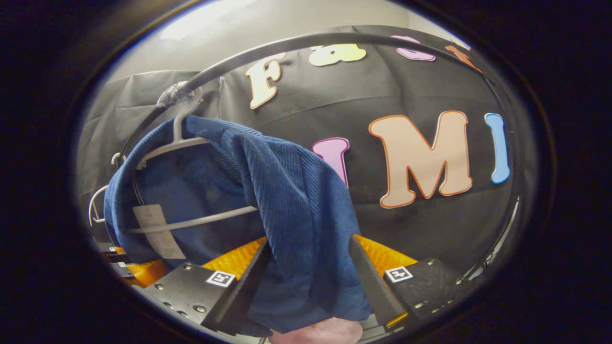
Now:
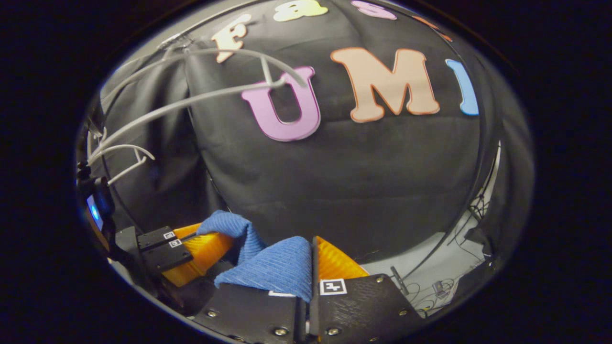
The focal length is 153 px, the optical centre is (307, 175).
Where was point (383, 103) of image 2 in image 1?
[415, 187]
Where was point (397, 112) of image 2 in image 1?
[428, 196]
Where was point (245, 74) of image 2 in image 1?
[278, 132]
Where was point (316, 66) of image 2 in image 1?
[352, 138]
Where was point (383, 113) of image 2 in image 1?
[413, 199]
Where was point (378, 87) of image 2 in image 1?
[414, 168]
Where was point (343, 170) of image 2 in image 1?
hidden
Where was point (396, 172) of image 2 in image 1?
[415, 253]
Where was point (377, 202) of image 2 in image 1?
hidden
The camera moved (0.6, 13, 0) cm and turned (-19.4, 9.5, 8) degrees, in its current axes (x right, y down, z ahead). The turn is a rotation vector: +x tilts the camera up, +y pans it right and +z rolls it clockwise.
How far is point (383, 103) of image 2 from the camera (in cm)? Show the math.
Match in image 1: (415, 187)
Lens distortion: too large to triangulate
Estimated depth ≈ 41.0 cm
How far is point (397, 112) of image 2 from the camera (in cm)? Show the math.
Match in image 1: (428, 196)
Lens distortion: too large to triangulate
Estimated depth ≈ 41.3 cm
